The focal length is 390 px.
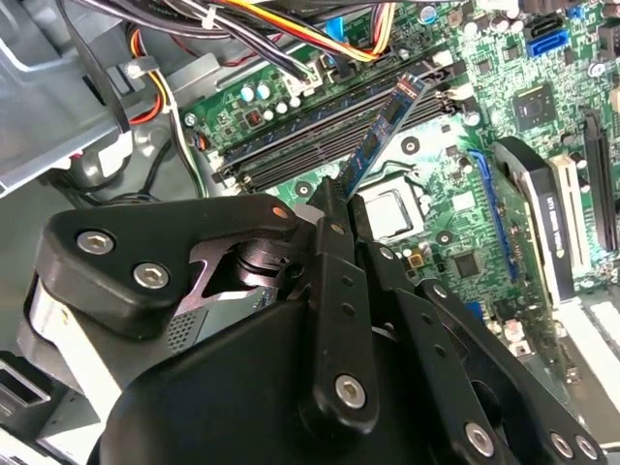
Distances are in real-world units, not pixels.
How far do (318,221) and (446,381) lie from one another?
68mm

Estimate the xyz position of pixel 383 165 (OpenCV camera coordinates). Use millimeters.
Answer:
(48, -41, 247)

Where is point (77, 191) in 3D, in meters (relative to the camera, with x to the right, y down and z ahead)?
(-0.173, -0.028, 0.284)

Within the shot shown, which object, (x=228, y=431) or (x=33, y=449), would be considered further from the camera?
(x=33, y=449)

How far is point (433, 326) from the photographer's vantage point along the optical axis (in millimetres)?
94

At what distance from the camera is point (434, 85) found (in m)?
0.217

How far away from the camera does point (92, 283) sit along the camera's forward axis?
0.222ft

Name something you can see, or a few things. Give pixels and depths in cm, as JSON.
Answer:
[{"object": "slot rails", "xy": [300, 153], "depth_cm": 24.3}]

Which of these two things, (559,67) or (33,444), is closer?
(33,444)

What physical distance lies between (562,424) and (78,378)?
0.103 m

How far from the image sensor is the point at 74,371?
7.4 cm

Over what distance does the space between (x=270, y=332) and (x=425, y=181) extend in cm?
20.0

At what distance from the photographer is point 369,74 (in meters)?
0.220

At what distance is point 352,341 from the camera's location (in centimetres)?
7.7

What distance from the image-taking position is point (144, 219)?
0.281 feet

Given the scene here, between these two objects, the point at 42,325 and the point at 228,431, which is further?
the point at 42,325

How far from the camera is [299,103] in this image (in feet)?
0.730

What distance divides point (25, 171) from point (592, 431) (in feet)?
1.002
